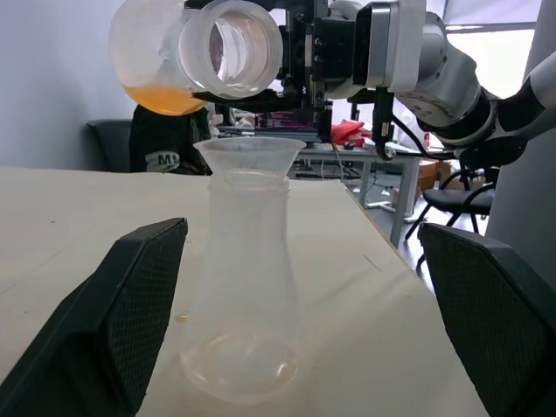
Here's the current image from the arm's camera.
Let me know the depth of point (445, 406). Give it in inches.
roughly 7.4 in
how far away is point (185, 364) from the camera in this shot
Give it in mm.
roughly 208 mm
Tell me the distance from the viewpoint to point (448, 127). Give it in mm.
roughly 336 mm
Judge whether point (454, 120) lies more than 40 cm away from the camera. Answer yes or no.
no
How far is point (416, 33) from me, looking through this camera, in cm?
roughly 20.0 cm
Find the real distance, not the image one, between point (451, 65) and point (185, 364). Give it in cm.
roughly 30.3 cm
